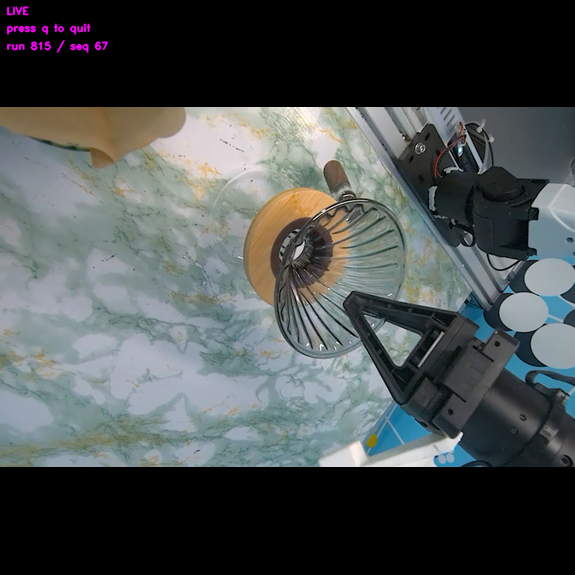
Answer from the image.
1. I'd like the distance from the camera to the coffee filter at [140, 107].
6 in
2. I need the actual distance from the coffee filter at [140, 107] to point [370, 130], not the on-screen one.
13 in
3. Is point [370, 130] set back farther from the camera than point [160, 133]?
Yes
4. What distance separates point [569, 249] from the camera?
14 in
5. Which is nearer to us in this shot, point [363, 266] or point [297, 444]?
Point [363, 266]
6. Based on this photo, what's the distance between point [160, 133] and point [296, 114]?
10 in
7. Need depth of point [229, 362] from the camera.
17 in
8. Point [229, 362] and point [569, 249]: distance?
16 in
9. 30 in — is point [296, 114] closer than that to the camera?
Yes
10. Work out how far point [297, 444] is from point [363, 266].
16 in
